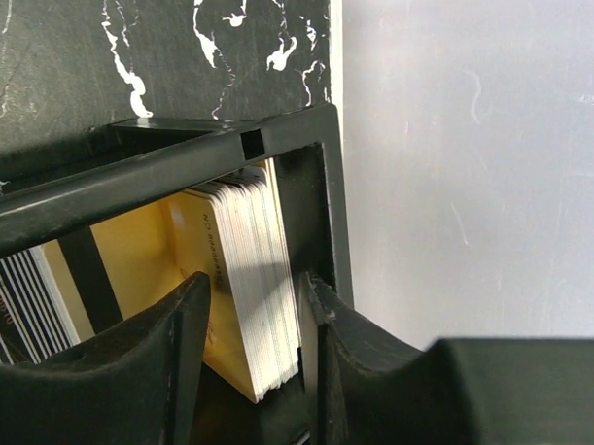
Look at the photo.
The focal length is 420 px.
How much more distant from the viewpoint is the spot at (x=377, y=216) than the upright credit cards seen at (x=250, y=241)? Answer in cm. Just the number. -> 15.8
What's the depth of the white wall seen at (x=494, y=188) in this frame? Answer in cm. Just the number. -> 23.5
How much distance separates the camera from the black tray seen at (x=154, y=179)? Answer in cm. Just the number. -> 9.2
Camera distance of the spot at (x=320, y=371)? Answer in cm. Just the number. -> 8.6
